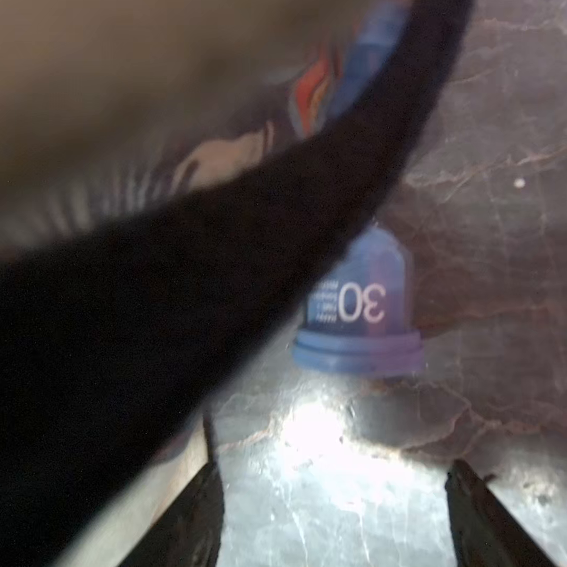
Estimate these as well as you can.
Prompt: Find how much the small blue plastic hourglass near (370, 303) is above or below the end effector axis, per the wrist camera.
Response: Shift 3.5 centimeters up to line up.

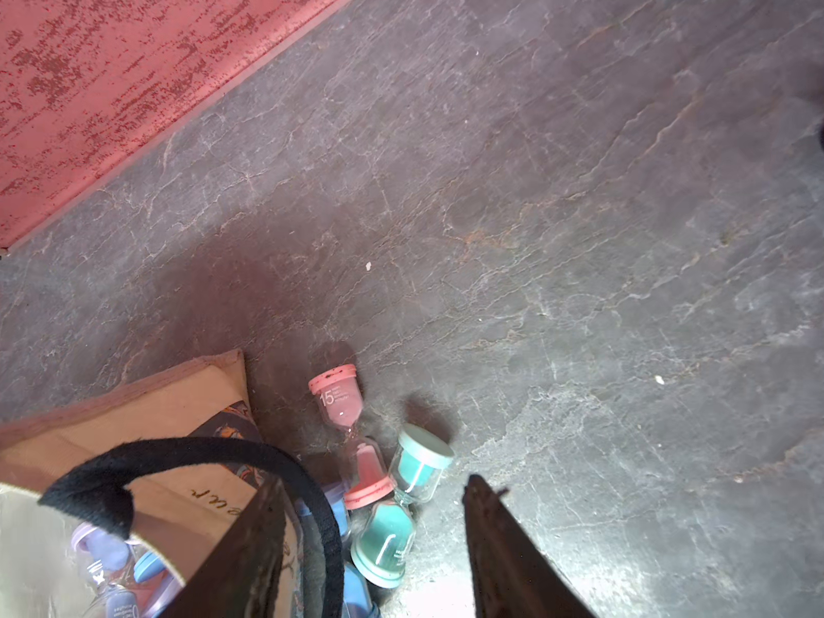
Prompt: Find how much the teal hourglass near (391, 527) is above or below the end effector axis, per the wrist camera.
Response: Shift 17.7 centimeters down to line up.

